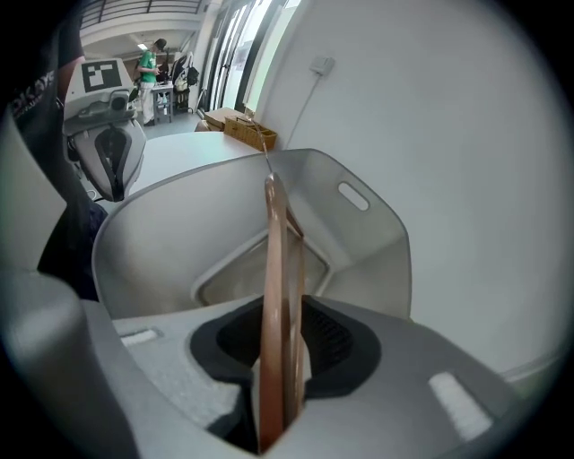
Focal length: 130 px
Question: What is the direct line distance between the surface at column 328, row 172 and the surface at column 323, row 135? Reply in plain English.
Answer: They're about 37.2cm apart.

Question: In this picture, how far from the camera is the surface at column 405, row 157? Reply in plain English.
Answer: Approximately 33.3cm.

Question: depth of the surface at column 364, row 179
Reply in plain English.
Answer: The camera is 47.0cm from the surface at column 364, row 179.

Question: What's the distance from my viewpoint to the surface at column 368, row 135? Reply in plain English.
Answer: 39.4cm, roughly.

